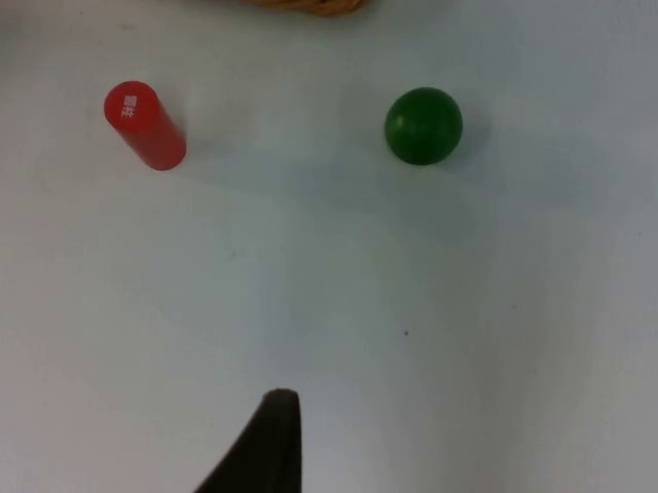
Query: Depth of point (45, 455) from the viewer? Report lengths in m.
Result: 0.356 metres
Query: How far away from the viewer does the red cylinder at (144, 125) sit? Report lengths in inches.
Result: 13.1 inches
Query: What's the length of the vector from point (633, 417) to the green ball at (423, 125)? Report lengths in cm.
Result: 19.8 centimetres
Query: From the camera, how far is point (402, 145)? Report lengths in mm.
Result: 361 millimetres
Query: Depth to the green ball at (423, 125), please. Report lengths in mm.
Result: 350 millimetres
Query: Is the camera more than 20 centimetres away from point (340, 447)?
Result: yes
